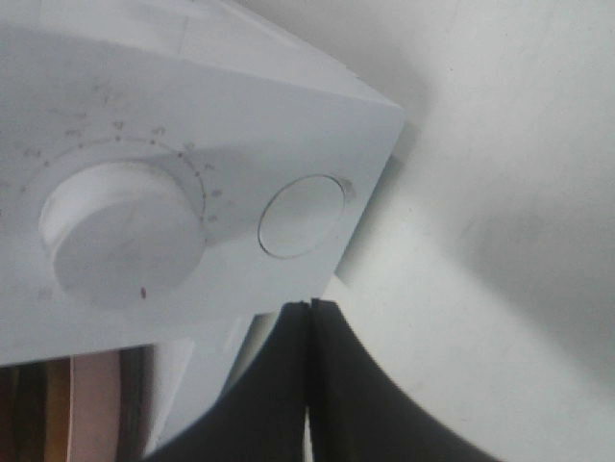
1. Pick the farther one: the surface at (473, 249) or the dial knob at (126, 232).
The more distant is the surface at (473, 249).
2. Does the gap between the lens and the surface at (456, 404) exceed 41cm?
No.
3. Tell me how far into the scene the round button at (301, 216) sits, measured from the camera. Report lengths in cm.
I'd say 16cm.
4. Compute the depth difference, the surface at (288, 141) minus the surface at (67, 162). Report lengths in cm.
That's about 3cm.
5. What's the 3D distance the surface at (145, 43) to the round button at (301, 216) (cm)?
They're about 7cm apart.
